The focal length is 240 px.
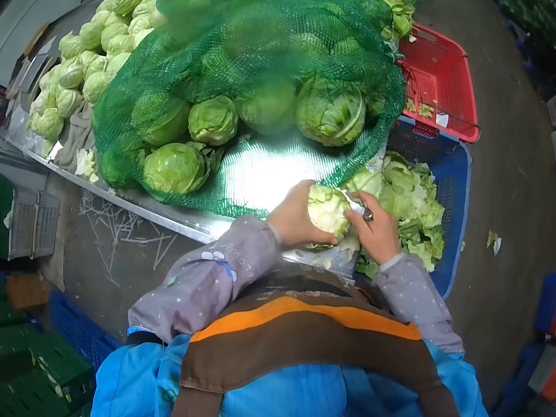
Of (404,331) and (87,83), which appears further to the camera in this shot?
(87,83)

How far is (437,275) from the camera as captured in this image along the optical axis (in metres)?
0.689

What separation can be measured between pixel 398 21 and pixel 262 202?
72.1cm

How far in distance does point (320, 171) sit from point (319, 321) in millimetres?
344

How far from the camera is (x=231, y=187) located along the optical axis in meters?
0.495

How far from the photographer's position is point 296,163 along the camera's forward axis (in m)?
0.500

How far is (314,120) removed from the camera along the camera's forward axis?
0.396 metres

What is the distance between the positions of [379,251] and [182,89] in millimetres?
466

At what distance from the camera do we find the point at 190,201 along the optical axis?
417mm

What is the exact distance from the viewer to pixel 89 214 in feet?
4.605

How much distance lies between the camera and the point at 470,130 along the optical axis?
2.282 feet

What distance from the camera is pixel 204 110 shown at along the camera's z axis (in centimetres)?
41.2

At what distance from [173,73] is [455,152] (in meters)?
0.956

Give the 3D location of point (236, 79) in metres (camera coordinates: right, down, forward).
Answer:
(-0.072, -0.223, 0.360)

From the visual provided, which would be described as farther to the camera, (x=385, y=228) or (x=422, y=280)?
(x=385, y=228)

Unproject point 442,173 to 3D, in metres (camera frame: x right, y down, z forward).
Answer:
(0.698, -0.146, 0.815)

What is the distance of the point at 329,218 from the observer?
0.377 m

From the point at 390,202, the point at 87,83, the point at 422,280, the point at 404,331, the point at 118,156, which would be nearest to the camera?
the point at 404,331

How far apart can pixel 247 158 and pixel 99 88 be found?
0.537 m

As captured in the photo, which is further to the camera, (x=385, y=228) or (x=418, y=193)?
(x=418, y=193)

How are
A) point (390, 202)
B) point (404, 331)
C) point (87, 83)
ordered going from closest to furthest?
point (404, 331) < point (87, 83) < point (390, 202)

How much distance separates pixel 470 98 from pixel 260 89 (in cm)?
100.1

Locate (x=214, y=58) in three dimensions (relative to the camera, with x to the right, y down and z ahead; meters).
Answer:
(-0.111, -0.255, 0.333)
